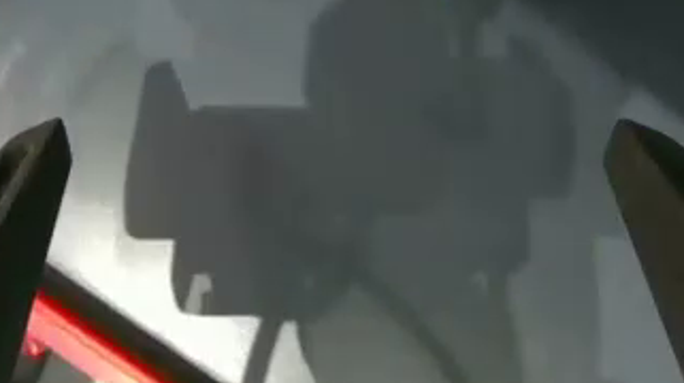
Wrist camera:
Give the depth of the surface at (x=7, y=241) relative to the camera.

9.3cm, roughly.

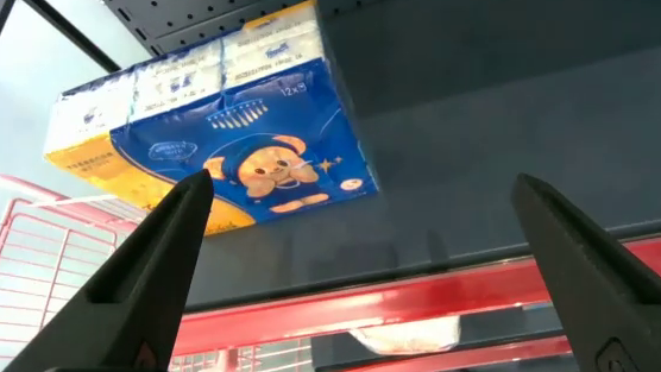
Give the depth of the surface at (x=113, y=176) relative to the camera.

22.4cm, roughly.

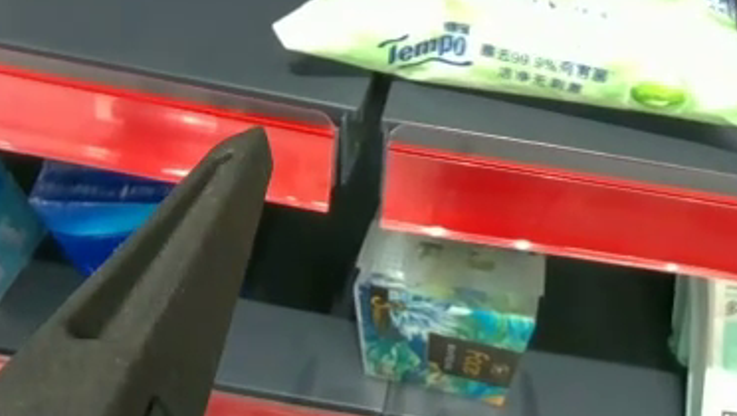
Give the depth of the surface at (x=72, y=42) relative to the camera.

29.8cm, roughly.

